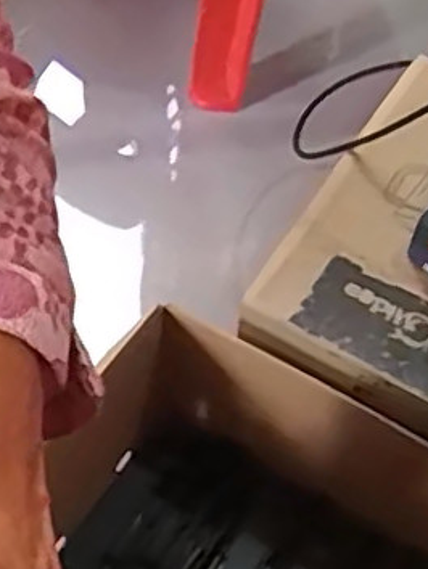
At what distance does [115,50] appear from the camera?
120.8 cm

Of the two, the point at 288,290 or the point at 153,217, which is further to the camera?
the point at 153,217

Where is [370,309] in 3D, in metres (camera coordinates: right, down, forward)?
(0.121, 0.019, 0.714)

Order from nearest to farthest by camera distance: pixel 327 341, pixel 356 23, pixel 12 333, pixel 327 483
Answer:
pixel 12 333 → pixel 327 341 → pixel 327 483 → pixel 356 23

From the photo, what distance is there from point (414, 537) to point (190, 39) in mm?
652

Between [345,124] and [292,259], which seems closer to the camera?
[292,259]

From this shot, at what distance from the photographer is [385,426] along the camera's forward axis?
0.671 m

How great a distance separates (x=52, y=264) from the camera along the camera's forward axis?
300mm

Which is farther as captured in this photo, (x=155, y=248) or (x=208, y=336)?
(x=155, y=248)

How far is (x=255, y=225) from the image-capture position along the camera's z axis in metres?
1.099

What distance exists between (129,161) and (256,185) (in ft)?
0.501

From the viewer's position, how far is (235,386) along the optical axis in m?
0.730

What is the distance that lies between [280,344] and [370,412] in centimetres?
8.5

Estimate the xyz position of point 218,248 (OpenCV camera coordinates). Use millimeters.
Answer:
(5, -41, 1093)

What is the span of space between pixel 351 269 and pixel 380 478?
6.51 inches

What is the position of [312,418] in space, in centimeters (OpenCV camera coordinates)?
(7.6, 10.3, 70.9)

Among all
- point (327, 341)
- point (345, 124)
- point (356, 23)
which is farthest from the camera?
point (356, 23)

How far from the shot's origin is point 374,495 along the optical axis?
0.736 m

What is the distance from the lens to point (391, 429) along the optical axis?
67.1cm

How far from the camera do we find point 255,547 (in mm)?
780

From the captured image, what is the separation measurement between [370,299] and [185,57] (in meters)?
0.520

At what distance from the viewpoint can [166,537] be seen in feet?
2.608

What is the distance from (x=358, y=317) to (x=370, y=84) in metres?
0.412
